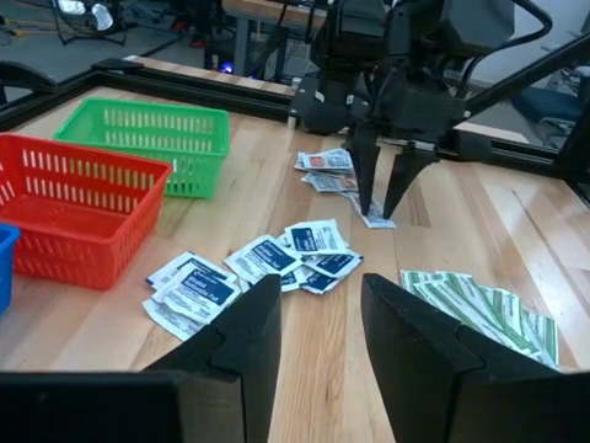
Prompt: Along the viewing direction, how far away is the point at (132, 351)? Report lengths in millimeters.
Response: Along the camera's viewing axis, the point at (132, 351) is 248 mm out.

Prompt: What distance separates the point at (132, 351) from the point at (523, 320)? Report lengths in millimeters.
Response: The straight-line distance between the point at (132, 351) and the point at (523, 320) is 292 mm.

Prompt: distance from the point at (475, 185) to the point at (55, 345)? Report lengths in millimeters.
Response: From the point at (475, 185) to the point at (55, 345) it is 504 mm.

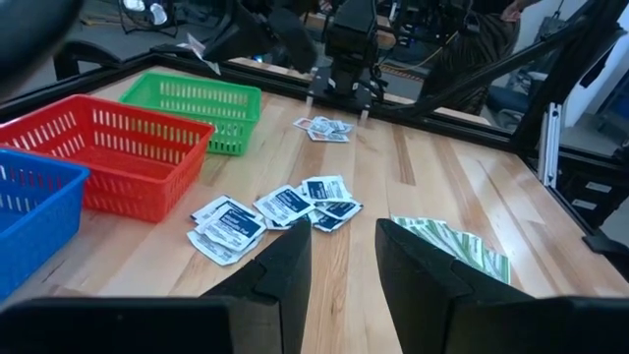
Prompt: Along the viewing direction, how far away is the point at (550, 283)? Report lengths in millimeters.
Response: Along the camera's viewing axis, the point at (550, 283) is 327 mm out.

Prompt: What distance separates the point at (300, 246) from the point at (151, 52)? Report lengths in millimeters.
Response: The straight-line distance between the point at (300, 246) and the point at (151, 52) is 671 mm.

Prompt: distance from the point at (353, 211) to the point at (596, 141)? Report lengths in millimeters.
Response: From the point at (353, 211) to the point at (596, 141) it is 4235 mm.

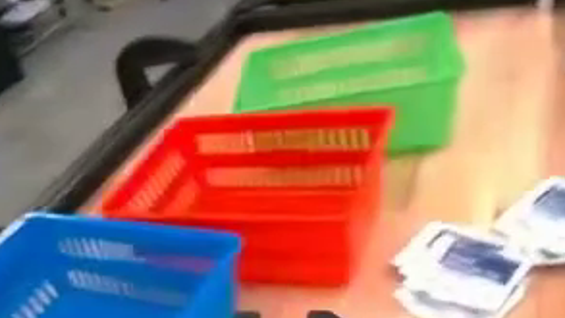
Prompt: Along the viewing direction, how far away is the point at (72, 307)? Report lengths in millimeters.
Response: Along the camera's viewing axis, the point at (72, 307) is 367 mm out.

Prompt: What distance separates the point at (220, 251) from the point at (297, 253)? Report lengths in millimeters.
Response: The straight-line distance between the point at (220, 251) and the point at (297, 253) is 43 mm.

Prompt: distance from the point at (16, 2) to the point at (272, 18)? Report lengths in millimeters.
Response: From the point at (16, 2) to the point at (272, 18) it is 4047 mm.

